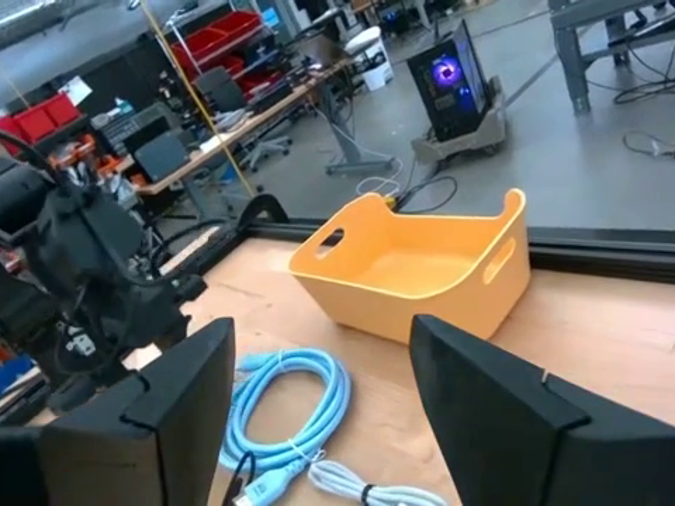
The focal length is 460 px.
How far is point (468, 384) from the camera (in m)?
0.079
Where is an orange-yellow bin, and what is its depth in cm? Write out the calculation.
Position in the image: (439, 266)
Opposite edges: (291, 271), (528, 264)
Size in pixels = √((528 − 291)² + (271 − 264)²) = 237 px
Real size ≈ 21.9 cm
Depth = focal length × real size ÷ size in pixels = 460 × 21.9 ÷ 237 = 42.5 cm
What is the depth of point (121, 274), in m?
0.358
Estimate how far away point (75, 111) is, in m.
2.176
